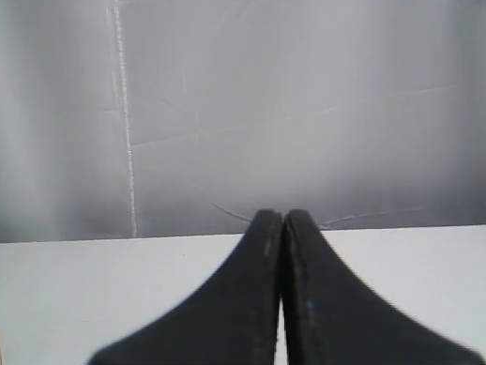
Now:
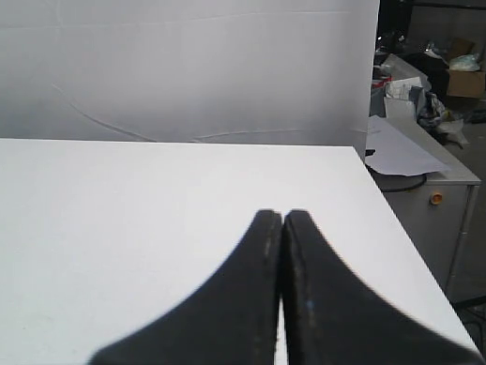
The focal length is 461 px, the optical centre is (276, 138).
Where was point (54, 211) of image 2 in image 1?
hidden
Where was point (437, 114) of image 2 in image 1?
out of view
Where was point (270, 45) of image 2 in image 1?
[387, 128]
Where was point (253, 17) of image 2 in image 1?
[367, 104]
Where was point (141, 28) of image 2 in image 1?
[265, 127]
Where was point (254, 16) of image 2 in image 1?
[368, 103]
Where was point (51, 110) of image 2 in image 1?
[193, 208]
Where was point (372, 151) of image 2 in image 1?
out of view
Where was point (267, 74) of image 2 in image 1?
[387, 156]
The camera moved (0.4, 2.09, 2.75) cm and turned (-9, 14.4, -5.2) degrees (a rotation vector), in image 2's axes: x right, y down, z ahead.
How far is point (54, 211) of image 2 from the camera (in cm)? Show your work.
Same point in image 1: hidden, so can't triangulate
Depth by eye ≈ 51.6 cm
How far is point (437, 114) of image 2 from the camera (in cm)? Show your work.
Same point in image 1: out of view, so can't triangulate
Depth by eye ≈ 282.0 cm
